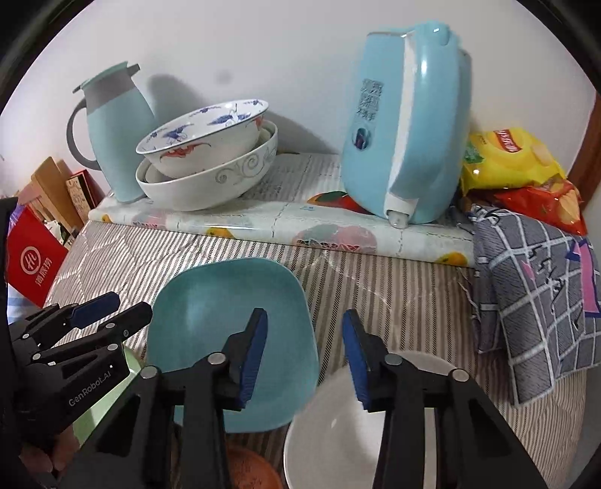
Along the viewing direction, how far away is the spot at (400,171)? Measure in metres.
0.146 m
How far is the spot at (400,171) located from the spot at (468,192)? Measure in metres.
0.175 m
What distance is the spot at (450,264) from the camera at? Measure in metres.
0.204 m
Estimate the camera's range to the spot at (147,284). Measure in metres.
0.222 m
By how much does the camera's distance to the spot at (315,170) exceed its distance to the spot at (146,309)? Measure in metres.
0.172 m
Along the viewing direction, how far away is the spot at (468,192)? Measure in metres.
0.240 m
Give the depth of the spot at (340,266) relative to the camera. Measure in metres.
0.222 m
